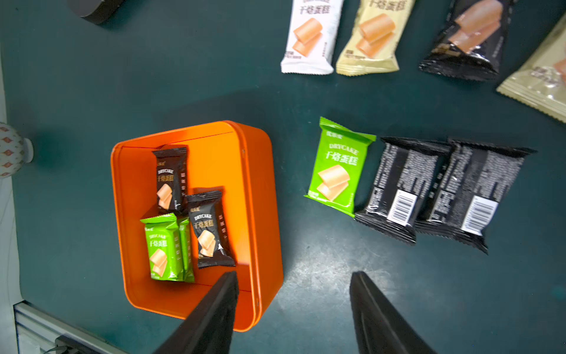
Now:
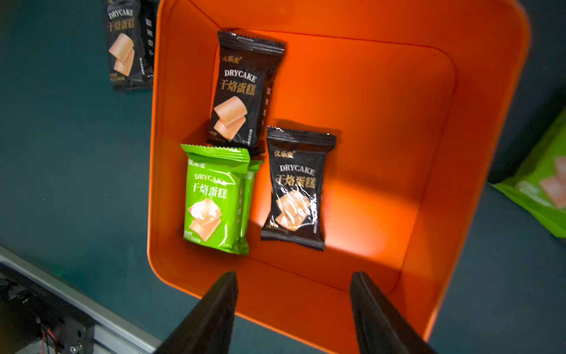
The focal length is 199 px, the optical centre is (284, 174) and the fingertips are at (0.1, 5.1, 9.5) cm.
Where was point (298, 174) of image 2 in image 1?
[204, 219]
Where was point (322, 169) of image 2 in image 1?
[215, 213]
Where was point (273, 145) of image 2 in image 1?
[190, 205]
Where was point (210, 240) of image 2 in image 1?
[164, 275]
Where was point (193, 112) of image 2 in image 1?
[146, 198]
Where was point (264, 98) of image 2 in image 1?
[180, 180]
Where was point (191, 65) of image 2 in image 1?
[138, 175]
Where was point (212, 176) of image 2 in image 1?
[158, 234]
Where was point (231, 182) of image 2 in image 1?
[167, 235]
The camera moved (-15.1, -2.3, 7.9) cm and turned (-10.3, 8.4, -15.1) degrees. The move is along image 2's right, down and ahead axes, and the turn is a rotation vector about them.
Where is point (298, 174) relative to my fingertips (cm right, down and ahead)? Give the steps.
Same point in image 1: (204, 219)
Lens distortion: small
Corrected for the turn = (204, 219) rotated by (10.3, -8.4, 15.1) degrees = (165, 157)
Shift in x = 165 - 298 = -133 px
Pixels from centre = 165 - 284 = -119 px
Depth = (focal length * move right - pixels from centre * move ahead) / shift = (199 * (-15.1) - (-119) * 7.9) / (-133) = (-3004.9 - (-940.1)) / (-133) = -2064.8 / (-133) = 15.5 cm
Right of the camera = (x - centre x) * depth / focal length = (298 - 284) * 15.5 / 199 = 1.1 cm
Down from the camera = (y - centre y) * depth / focal length = (174 - 174) * 15.5 / 199 = 0.0 cm
Offset = (right, down, depth) - fingertips = (1.1, 0.0, 15.5) - (0.1, 5.1, 9.5) = (1.0, -5.1, 6.0) cm
If I closed now, would that point be between the fingertips? no
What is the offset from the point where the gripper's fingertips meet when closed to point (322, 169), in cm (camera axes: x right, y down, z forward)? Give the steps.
Same point in image 1: (215, 213)
Lens distortion: small
Corrected for the turn = (215, 213) rotated by (10.3, -8.4, 15.1) degrees = (178, 154)
Shift in x = 178 - 322 = -144 px
Pixels from centre = 178 - 284 = -106 px
Depth = (focal length * move right - pixels from centre * move ahead) / shift = (199 * (-15.1) - (-106) * 7.9) / (-144) = (-3004.9 - (-837.4)) / (-144) = -2167.5 / (-144) = 15.1 cm
Right of the camera = (x - centre x) * depth / focal length = (322 - 284) * 15.1 / 199 = 2.9 cm
Down from the camera = (y - centre y) * depth / focal length = (169 - 174) * 15.1 / 199 = -0.4 cm
Offset = (right, down, depth) - fingertips = (2.9, -0.4, 15.1) - (0.1, 5.1, 9.5) = (2.8, -5.5, 5.6) cm
If I closed now, would that point be between the fingertips? no
